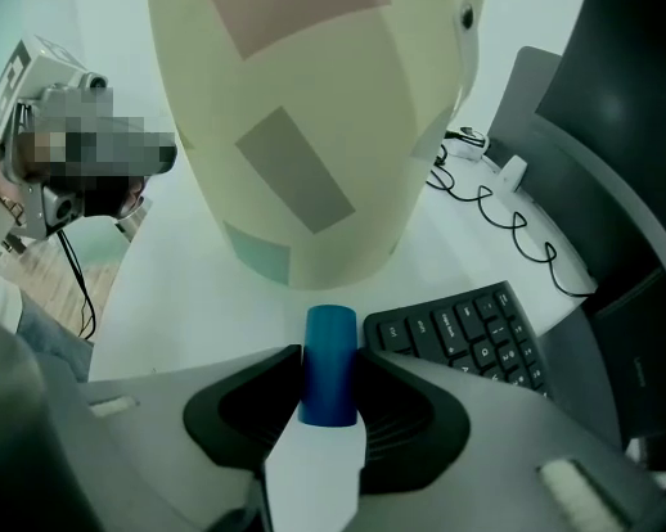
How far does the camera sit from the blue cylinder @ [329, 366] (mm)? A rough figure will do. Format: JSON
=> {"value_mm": 98}
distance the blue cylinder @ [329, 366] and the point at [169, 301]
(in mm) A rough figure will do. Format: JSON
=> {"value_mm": 137}
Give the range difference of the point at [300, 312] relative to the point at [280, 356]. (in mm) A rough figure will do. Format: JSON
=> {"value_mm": 44}
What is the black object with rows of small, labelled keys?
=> A computer keyboard.
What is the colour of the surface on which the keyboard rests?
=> The keyboard rests on a white surface.
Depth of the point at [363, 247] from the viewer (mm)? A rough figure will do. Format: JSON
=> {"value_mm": 114}
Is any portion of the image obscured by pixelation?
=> Yes, an area on the left side of the image is pixelated.
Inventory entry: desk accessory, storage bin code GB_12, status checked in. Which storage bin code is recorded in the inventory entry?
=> The recorded storage bin code is GB_12.
